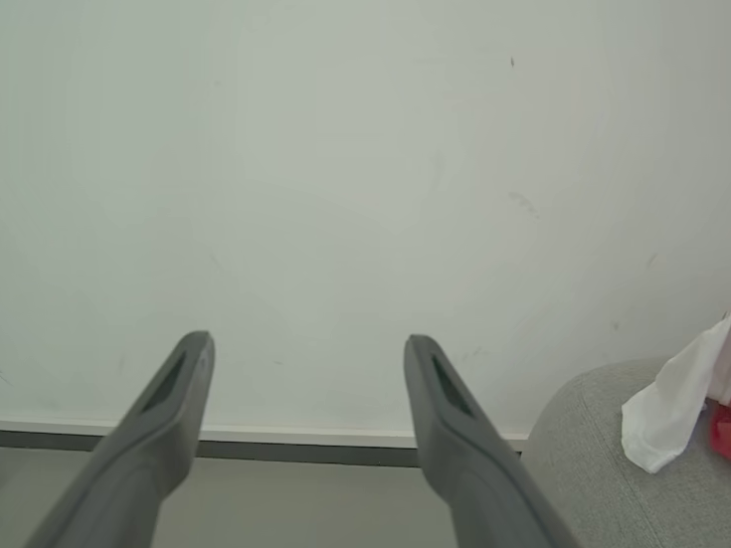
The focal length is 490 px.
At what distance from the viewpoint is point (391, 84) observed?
1.967 feet

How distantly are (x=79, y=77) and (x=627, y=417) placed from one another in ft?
2.38

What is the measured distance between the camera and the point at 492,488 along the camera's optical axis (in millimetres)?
72

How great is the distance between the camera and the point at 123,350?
76.0 cm

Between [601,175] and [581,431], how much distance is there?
0.34 m

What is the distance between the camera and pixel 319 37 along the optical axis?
1.933 ft

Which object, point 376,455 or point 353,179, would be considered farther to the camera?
point 376,455

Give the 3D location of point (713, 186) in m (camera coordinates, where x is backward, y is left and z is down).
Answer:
(-0.607, -0.404, -0.101)

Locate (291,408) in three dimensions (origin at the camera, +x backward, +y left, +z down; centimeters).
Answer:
(-76.9, 12.1, 21.9)

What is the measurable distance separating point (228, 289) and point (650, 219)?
563 mm

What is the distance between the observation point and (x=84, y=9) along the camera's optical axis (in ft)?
1.96

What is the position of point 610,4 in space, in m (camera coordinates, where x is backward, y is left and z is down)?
(-0.556, -0.257, -0.284)

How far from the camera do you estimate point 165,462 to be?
0.248 feet

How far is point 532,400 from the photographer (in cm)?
72.5

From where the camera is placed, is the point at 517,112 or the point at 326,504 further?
the point at 326,504

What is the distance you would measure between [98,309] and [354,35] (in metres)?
0.55

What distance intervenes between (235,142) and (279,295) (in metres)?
0.22

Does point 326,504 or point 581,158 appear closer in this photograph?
point 581,158

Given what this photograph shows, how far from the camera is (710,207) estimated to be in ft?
2.02

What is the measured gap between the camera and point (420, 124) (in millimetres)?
612

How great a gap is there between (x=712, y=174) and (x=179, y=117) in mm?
652
